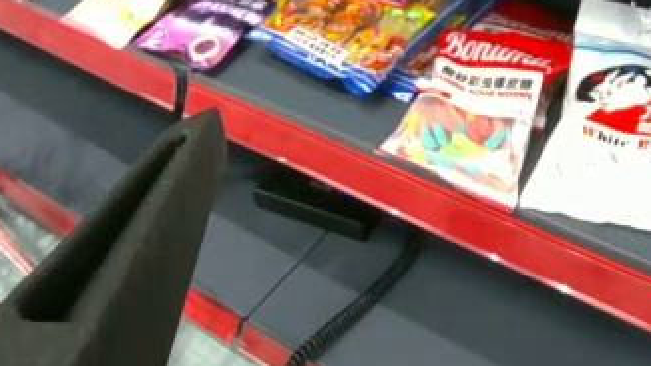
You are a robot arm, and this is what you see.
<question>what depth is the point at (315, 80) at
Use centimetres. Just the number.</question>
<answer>63.7</answer>
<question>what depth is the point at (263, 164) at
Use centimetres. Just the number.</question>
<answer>111.3</answer>
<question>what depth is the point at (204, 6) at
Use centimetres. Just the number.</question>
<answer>72.3</answer>
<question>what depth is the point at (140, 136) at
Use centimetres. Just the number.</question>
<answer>121.6</answer>
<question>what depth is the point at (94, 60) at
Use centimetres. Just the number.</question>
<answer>74.6</answer>
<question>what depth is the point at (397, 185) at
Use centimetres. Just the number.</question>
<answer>54.0</answer>
